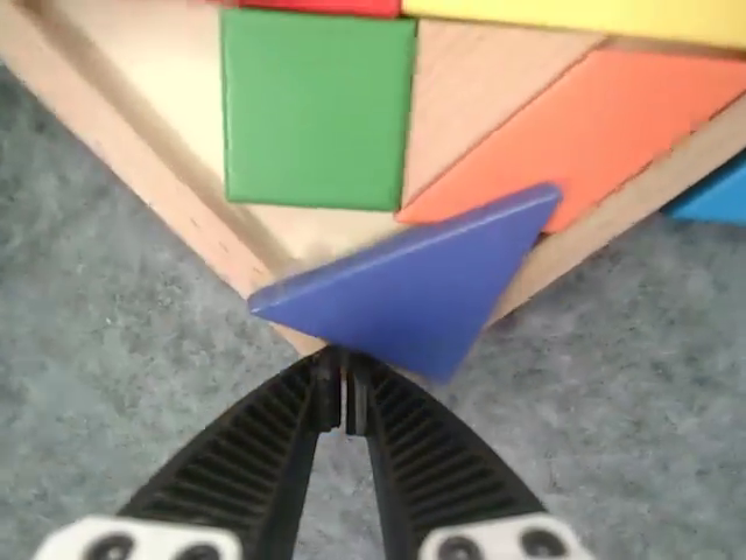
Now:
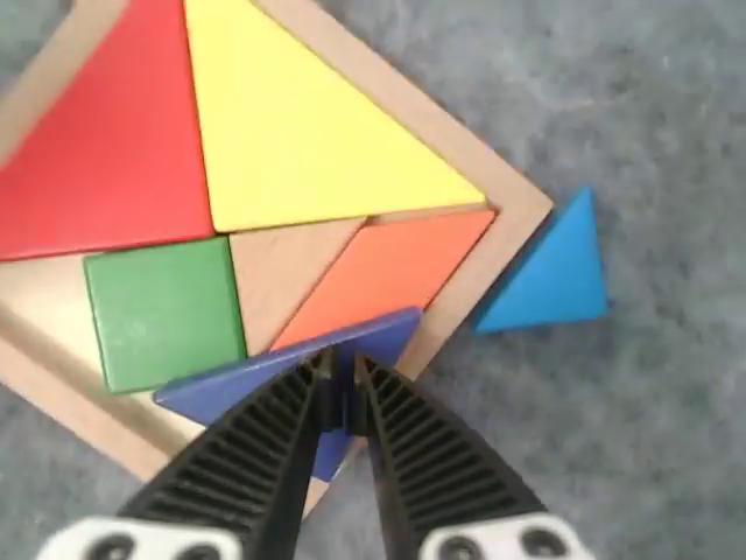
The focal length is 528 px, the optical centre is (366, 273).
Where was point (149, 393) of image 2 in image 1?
[267, 207]
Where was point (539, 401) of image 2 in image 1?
[700, 308]
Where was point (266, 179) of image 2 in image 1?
out of view
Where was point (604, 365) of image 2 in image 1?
out of view
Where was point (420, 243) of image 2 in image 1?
[661, 89]
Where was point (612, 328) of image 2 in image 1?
out of view
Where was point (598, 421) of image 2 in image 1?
out of view
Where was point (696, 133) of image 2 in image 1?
out of view
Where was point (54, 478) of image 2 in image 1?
[141, 279]
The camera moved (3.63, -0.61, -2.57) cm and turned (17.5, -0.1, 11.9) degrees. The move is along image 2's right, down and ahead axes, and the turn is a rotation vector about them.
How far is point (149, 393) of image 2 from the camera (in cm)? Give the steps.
In image 1: (267, 207)
Lens distortion: small
With the camera's turn undone = (267, 207) rotated by (-17.5, 0.1, -11.9) degrees = (272, 391)
Shift in x = 272 - 149 = 123 px
Pixels from centre = 272 - 366 = -94 px
Depth = (focal length × move right - pixels from centre × move ahead) / shift = (528 × 3.63 - (-94) × (-2.57)) / 123 = (1916.64 - 241.58) / 123 = 1675.06 / 123 = 13.6 cm
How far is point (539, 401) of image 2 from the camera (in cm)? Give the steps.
In image 1: (700, 308)
Lens distortion: small
With the camera's turn undone = (700, 308) rotated by (-17.5, 0.1, -11.9) degrees = (735, 401)
Shift in x = 735 - 539 = 196 px
Pixels from centre = 735 - 366 = 369 px
Depth = (focal length × move right - pixels from centre × move ahead) / shift = (528 × 3.63 - 369 × (-2.57)) / 196 = (1916.64 - (-948.33)) / 196 = 2864.97 / 196 = 14.6 cm
